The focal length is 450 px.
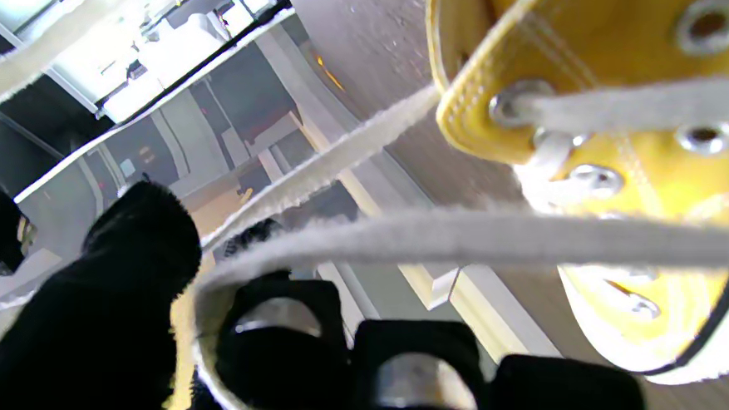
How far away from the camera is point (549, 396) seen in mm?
68

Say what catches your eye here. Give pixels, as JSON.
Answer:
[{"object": "lace", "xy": [510, 239]}]

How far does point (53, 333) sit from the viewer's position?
5.7 cm

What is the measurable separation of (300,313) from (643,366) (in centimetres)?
13.6

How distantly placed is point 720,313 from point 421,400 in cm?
10.7

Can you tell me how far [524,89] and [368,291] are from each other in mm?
519

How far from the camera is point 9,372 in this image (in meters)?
0.05

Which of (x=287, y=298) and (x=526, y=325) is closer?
(x=287, y=298)

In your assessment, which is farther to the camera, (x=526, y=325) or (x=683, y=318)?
(x=526, y=325)

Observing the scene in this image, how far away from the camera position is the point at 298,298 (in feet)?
0.26

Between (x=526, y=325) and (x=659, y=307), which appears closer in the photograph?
(x=659, y=307)

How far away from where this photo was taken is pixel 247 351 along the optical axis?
2.71 inches

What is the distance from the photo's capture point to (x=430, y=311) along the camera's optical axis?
564 millimetres

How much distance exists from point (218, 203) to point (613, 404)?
77.4 centimetres

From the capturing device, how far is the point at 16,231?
0.392 ft

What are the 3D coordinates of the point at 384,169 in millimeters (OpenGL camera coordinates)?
(27, 53, -707)

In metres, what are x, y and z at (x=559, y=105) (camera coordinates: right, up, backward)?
(0.038, 0.019, -0.096)

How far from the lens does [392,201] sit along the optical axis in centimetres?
67.1
